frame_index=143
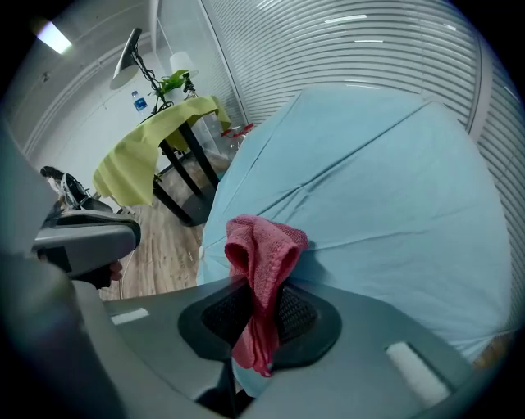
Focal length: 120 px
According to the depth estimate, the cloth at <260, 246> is 8.9 cm from the camera.
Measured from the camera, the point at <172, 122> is 38.4 cm away.
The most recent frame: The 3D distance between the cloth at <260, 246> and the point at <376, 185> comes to 10.5 cm.
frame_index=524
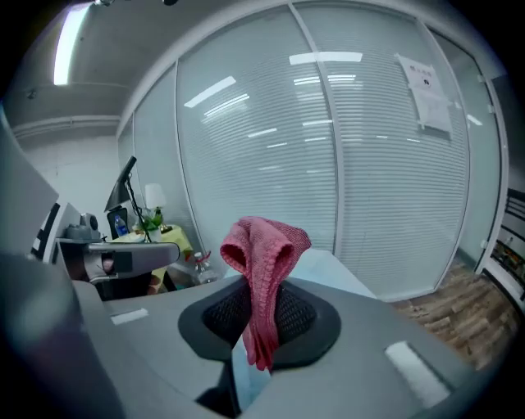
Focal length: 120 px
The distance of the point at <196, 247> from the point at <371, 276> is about 160.7 cm.
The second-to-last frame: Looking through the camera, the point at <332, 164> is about 10.6 cm away.
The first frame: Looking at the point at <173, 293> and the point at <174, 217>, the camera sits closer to the point at <173, 293>.
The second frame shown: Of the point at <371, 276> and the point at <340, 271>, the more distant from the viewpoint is the point at <371, 276>.
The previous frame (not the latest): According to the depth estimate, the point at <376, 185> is 7.8 cm from the camera.
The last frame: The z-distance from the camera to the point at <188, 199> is 101.3 cm.
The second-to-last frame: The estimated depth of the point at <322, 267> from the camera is 8.9 cm.
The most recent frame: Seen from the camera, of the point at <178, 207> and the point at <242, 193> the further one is the point at <178, 207>.
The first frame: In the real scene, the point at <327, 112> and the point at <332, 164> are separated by 9.1 cm, point to point.
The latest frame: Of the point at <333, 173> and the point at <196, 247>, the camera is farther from the point at <196, 247>.
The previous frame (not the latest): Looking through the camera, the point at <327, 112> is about 12.9 cm away.
